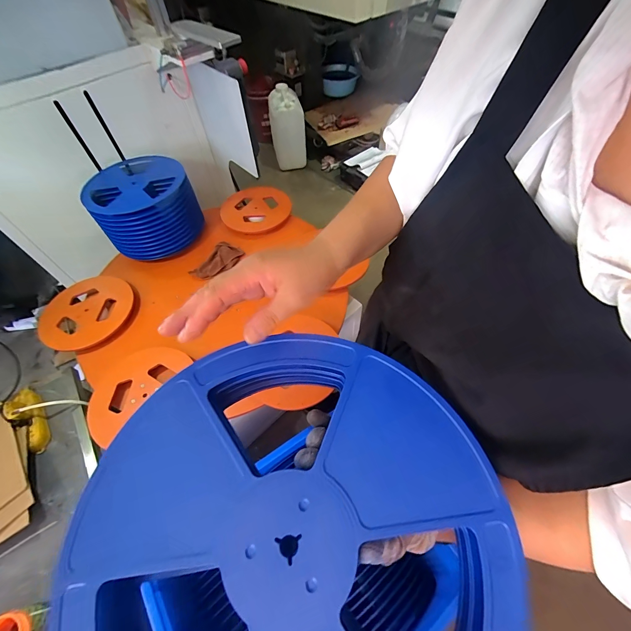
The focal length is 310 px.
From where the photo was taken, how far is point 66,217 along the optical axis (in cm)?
112.7

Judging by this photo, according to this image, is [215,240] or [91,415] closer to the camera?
[91,415]

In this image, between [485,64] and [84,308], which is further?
[84,308]

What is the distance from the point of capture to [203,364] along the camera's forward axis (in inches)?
11.06

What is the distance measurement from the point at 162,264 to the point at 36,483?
0.70 metres

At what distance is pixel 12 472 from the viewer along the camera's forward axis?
728 mm

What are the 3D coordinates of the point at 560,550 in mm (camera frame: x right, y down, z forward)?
(202, 194, 254)

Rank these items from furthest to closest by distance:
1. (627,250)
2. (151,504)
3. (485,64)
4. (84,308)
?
1. (84,308)
2. (151,504)
3. (485,64)
4. (627,250)

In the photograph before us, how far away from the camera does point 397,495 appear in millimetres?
239

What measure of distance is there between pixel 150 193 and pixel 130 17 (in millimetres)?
608

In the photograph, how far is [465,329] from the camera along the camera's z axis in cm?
23.4

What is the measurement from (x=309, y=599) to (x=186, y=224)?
44.11 inches

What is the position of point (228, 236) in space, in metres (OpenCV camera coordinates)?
(-0.321, -0.291, 1.134)

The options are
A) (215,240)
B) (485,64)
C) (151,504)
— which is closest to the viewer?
(485,64)

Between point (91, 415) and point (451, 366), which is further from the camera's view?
point (91, 415)

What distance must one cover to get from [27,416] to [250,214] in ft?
2.99

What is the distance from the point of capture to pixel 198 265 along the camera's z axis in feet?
3.55

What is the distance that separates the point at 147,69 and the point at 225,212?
50.3 cm

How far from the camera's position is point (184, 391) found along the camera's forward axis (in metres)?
0.27

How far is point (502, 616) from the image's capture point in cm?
20.2

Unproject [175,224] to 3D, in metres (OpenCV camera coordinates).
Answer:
(-0.483, -0.315, 1.058)

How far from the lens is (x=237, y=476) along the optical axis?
0.803ft

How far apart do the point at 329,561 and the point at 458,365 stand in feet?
0.56
